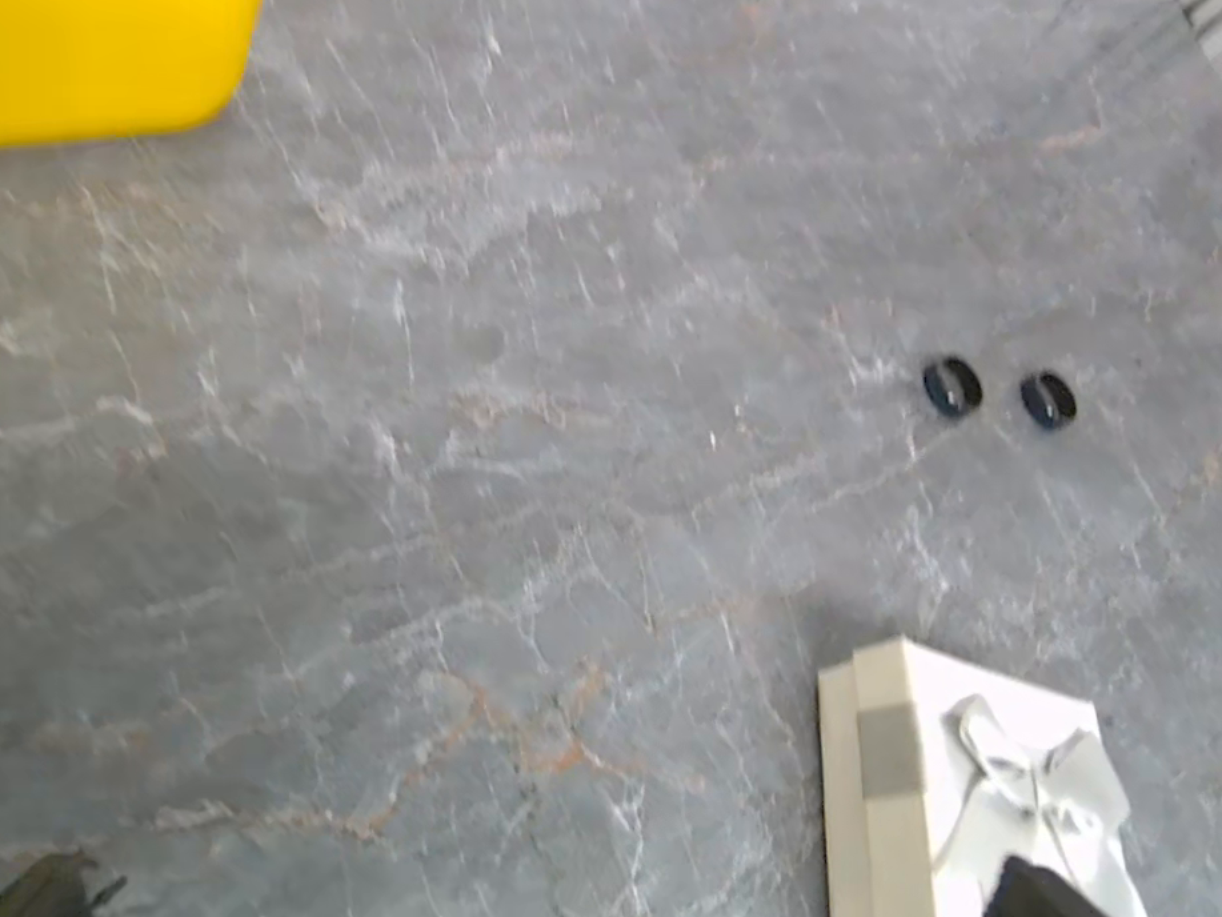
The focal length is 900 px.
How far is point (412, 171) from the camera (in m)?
0.264
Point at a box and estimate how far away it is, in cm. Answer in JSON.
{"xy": [972, 808], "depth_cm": 21.1}
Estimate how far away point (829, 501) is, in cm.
28.5
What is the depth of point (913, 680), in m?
0.222
